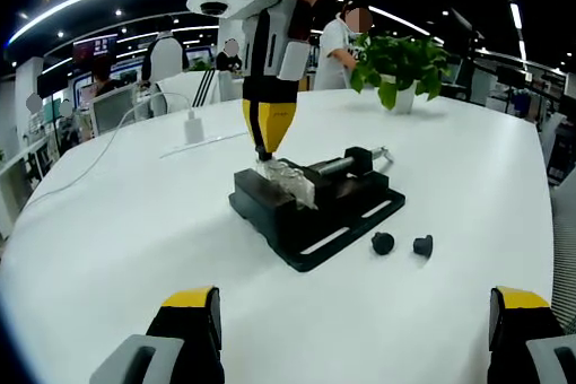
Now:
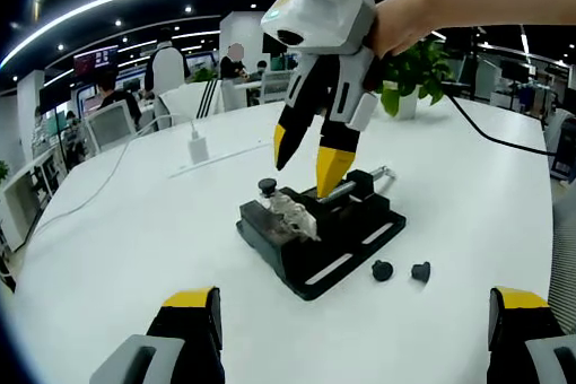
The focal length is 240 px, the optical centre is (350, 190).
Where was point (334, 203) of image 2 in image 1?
[332, 176]
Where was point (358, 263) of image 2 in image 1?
[357, 236]
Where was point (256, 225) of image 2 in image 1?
[250, 191]
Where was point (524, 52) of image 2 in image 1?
[521, 59]
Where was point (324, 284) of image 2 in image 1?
[321, 255]
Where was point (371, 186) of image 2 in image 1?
[369, 164]
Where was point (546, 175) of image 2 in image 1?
[542, 168]
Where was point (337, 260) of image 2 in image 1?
[334, 232]
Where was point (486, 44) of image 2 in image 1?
[483, 50]
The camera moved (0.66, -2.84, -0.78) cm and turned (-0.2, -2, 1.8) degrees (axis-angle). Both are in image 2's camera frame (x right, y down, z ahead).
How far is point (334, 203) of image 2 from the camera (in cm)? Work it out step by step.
Match in image 1: (332, 176)
Lens distortion: small
Without the rotation = (332, 176) rotated by (0.2, 2, -1.8) degrees = (340, 176)
Shift in y = 176 - 203 = -27 px
Pixels from centre = 176 - 190 = -14 px
Depth = (focal length * move down - pixels from centre * move ahead) / shift = (240 * (-2.84) - (-14) * (-0.78)) / (-27) = (-681.6 - 10.92) / (-27) = -692.52 / (-27) = 25.6 cm
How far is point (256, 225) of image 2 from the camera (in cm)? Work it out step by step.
Match in image 1: (250, 191)
Lens distortion: too large to triangulate
Depth ≈ 19.8 cm
